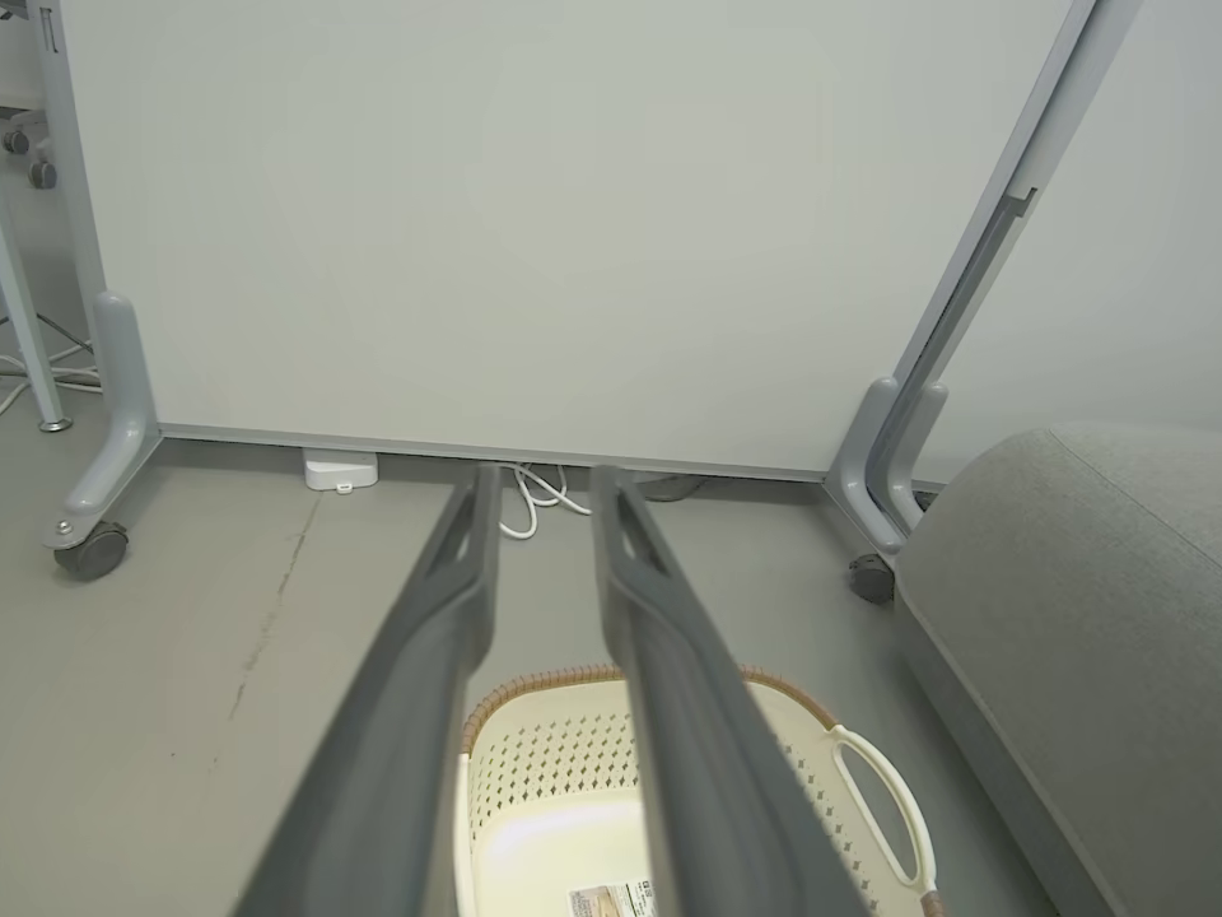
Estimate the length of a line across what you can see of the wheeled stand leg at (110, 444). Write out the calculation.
True span ≈ 28.0 cm
Edges: (82, 578), (137, 324)
Span in the image = √((137 − 82)² + (578 − 324)²) = 260 px
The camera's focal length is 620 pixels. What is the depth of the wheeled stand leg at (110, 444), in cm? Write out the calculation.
Depth = focal length × true span / span in the image = 620 × 28.0 / 260 = 66.8 cm
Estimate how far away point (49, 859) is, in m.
0.43
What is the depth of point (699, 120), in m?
0.63
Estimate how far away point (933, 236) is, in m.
0.72
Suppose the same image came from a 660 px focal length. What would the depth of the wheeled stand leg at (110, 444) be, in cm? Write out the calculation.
Depth = focal length × true span / span in the image = 660 × 28.0 / 260 = 71.1 cm
